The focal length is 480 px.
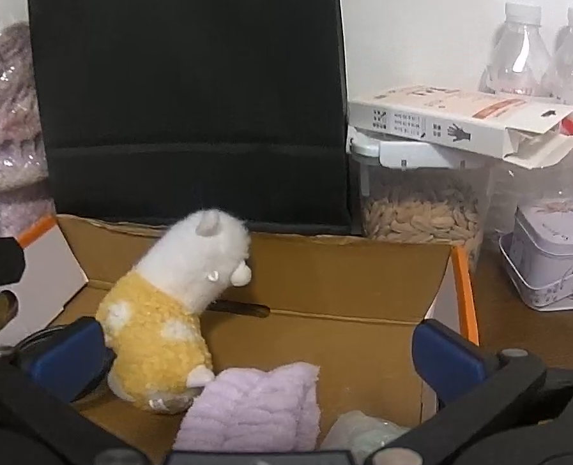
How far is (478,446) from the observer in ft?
0.194

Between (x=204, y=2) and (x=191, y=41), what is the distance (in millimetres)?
29

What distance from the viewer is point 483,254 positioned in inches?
16.10

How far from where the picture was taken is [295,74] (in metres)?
0.302

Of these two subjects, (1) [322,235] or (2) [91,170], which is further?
(2) [91,170]

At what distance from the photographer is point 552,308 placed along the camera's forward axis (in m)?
0.329

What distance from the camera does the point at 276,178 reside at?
34.0 cm

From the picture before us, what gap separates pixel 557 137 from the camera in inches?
11.56

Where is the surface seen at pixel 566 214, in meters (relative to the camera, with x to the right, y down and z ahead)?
(0.231, -0.013, 0.343)

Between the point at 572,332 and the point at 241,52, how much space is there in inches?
12.45

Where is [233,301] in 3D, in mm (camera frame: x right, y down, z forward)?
(-41, 54, 367)

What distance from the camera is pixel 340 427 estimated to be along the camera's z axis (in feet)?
0.641

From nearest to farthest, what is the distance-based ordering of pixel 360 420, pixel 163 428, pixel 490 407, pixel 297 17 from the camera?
pixel 490 407, pixel 360 420, pixel 163 428, pixel 297 17

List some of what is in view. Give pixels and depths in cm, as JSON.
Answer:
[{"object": "flat carton", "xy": [457, 120], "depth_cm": 28.8}, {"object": "lilac fluffy cloth", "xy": [253, 407], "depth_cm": 21.3}, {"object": "small tin", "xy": [572, 261], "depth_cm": 31.0}]

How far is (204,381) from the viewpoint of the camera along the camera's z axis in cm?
24.0

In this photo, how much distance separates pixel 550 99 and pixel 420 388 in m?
0.252

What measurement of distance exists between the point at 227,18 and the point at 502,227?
0.947 ft

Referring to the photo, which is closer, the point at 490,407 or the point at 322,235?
the point at 490,407
